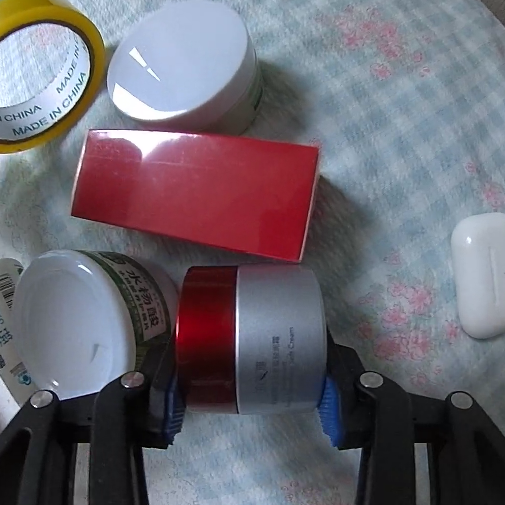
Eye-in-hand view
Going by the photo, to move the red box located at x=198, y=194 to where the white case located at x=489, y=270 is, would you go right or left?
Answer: right
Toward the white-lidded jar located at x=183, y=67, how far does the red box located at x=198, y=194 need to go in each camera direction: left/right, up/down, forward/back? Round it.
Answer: left: 1 cm, up: 5 cm and forward: 0 cm
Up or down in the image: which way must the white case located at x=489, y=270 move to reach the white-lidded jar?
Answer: up
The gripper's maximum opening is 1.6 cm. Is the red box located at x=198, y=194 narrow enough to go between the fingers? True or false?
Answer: false
